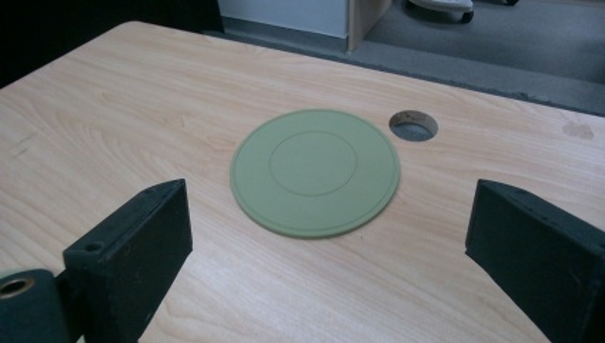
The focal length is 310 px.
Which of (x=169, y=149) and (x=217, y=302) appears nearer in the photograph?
(x=217, y=302)

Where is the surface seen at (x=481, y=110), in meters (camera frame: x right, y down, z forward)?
(0.194, -0.065, 0.332)

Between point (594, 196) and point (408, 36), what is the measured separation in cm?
154.1

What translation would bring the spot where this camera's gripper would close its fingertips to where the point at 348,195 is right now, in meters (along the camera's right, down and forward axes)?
(0.032, 0.014, 0.158)

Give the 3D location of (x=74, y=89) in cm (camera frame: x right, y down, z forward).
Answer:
(-31.6, -11.4, 42.9)

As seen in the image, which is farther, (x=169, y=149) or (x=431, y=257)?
(x=169, y=149)

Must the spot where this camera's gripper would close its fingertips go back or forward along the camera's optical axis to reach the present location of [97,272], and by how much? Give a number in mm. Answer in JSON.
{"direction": "back", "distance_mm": 58}

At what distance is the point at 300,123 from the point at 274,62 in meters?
0.140

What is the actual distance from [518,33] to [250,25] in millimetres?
1380

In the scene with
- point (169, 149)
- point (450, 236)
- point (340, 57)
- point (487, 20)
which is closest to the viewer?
point (450, 236)

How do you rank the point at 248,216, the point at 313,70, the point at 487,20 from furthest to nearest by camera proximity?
the point at 487,20 > the point at 313,70 > the point at 248,216

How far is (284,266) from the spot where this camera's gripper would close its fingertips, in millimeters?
144

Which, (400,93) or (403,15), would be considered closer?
(400,93)

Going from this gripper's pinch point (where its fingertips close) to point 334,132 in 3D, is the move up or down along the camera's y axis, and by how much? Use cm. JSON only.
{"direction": "up", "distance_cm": 4.7}

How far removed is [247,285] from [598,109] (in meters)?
1.490

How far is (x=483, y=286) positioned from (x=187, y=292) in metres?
0.213

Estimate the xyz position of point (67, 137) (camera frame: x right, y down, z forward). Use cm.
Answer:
(-27.5, -3.9, 36.1)

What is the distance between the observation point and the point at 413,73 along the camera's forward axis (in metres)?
1.381

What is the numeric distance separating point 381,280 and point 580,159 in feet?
0.727

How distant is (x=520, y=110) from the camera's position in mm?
327

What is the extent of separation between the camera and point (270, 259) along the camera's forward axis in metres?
0.243

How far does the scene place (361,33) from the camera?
1.579 meters

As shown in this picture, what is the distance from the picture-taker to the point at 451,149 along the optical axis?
0.301 meters

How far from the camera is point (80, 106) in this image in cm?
40.0

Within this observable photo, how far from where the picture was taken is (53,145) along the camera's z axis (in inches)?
13.99

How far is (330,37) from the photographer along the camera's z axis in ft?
5.062

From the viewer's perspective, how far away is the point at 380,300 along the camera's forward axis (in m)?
0.216
